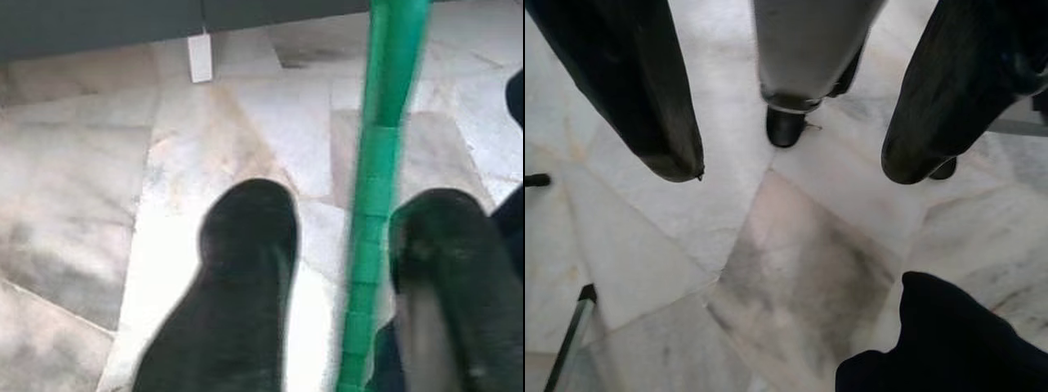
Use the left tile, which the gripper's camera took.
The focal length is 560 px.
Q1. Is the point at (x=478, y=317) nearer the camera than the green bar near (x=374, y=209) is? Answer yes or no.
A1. Yes

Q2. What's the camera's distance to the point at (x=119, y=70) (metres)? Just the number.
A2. 0.99

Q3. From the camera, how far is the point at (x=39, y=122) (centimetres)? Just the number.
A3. 94

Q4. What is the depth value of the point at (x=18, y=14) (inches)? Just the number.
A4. 26

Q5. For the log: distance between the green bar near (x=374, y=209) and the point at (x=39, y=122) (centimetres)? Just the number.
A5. 94

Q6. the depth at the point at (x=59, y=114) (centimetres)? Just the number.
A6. 95

